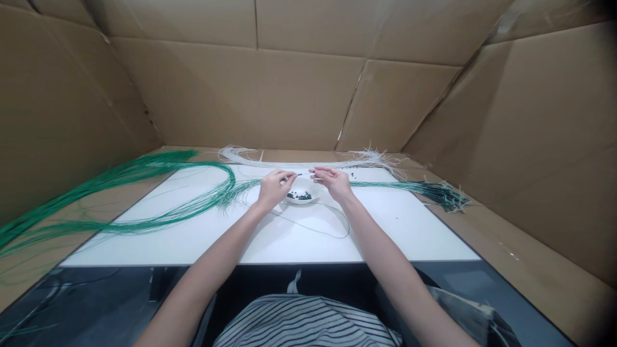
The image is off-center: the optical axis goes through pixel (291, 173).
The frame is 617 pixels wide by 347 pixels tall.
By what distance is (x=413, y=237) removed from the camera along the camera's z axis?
0.335 meters

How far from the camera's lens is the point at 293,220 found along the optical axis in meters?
0.359

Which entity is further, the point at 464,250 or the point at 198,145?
the point at 198,145

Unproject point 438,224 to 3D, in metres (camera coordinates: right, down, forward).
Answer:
(0.361, 0.168, 0.375)

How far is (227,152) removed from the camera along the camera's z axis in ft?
2.092

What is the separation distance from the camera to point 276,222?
355mm

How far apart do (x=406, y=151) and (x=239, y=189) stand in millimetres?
814

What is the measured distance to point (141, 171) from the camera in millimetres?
472

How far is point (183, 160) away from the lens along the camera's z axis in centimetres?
56.6

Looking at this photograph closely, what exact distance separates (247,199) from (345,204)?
0.831 ft

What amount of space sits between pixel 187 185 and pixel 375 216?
1.769ft

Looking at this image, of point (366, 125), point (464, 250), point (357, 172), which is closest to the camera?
point (464, 250)

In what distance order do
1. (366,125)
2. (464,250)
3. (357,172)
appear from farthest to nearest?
(366,125), (357,172), (464,250)

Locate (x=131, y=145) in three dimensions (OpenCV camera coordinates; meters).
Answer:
(-0.573, -0.129, 0.542)

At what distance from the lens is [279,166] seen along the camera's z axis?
573mm

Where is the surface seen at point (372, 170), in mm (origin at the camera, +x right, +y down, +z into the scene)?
(313, -14, 595)

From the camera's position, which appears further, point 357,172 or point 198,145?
point 198,145

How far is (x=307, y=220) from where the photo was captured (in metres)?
0.361

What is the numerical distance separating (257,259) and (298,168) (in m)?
0.378

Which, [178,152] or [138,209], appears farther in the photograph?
[178,152]

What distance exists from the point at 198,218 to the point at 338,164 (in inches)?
20.14

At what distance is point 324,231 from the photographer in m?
0.335

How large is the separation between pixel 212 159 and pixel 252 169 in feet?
0.589
